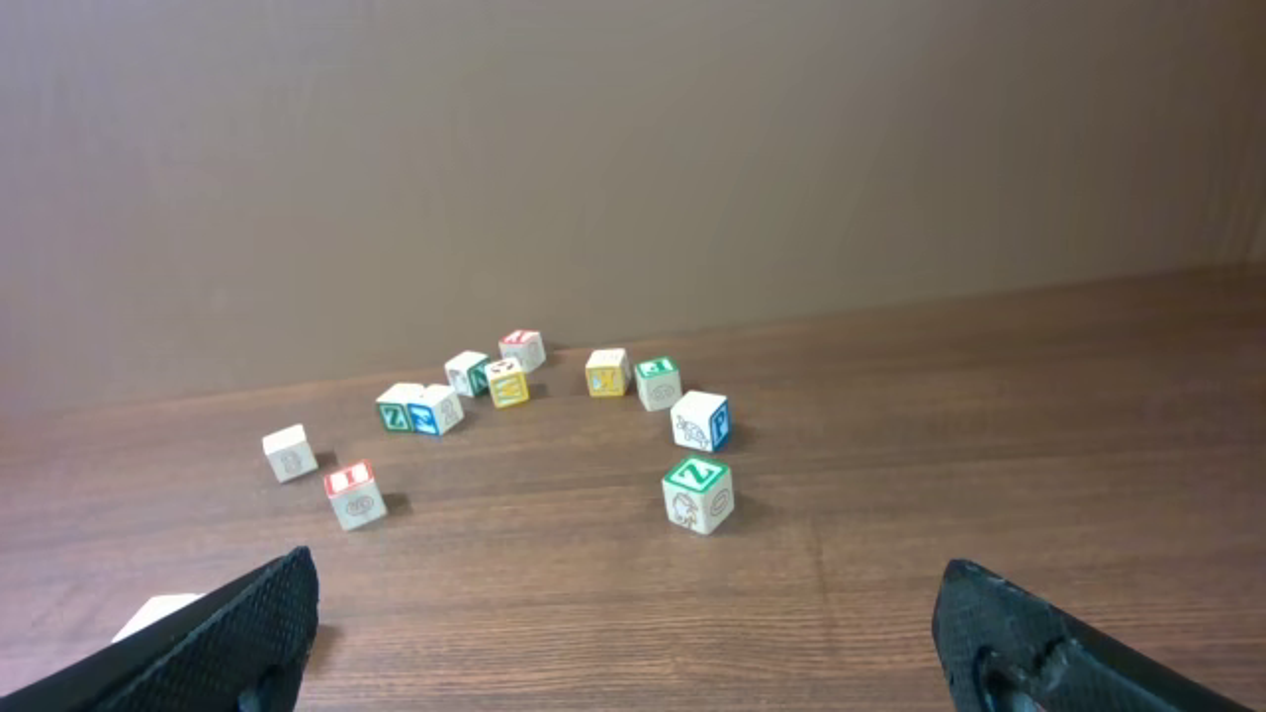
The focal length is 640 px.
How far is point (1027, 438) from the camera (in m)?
0.40
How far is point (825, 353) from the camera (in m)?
0.55
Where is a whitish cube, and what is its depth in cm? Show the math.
Position in the image: (701, 412)
Endpoints: (673, 422), (728, 422)
Span in pixels = 728 − 673 = 55 px
Actual span ≈ 3.8 cm
Distance from the camera = focal length × actual span / span in pixels = 640 × 3.8 / 55 = 44.2 cm
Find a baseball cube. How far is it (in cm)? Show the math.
Position in the image: (697, 481)
Endpoints: (698, 457), (698, 531)
Span in pixels = 531 − 457 = 74 px
Actual span ≈ 4.2 cm
Distance from the camera = focal length × actual span / span in pixels = 640 × 4.2 / 74 = 36.3 cm
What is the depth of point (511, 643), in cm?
32.3
